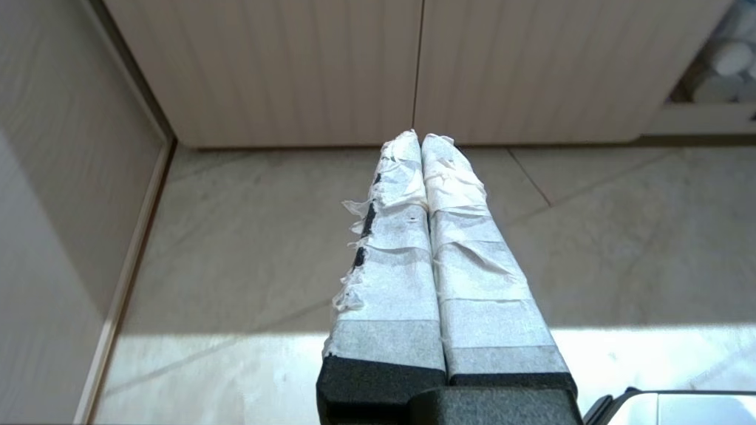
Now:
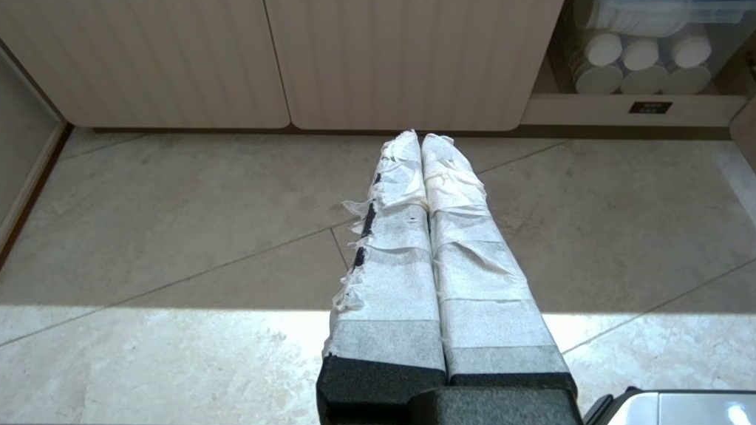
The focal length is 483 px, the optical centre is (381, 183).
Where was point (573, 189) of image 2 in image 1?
[694, 199]
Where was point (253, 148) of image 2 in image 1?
[365, 164]
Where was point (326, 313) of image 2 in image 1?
hidden
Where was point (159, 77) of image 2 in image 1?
[288, 95]
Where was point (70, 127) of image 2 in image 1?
[174, 147]
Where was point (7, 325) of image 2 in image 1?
[148, 357]
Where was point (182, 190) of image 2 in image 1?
[301, 210]
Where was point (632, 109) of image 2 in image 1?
[754, 117]
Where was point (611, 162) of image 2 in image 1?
[726, 170]
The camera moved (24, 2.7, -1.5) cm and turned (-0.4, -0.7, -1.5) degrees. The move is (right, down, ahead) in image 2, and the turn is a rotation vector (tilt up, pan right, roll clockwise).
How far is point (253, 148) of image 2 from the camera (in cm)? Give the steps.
Same point in image 1: (365, 164)
Lens distortion: small
Without the rotation = (365, 164) rotated by (0.4, 0.7, 1.5) degrees = (371, 160)
Disparity in x = 371 - 253 = 118 px
Pixels from centre = 371 - 381 = -10 px
Depth = (focal length × move right - pixels from centre × move ahead) / disparity = (483 × 24 - (-10) × (-1.5)) / 118 = (11592 - 15) / 118 = 11577 / 118 = 98.1 cm
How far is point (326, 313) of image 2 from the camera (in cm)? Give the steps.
Same point in image 1: hidden, so can't triangulate
Depth ≈ 77.1 cm
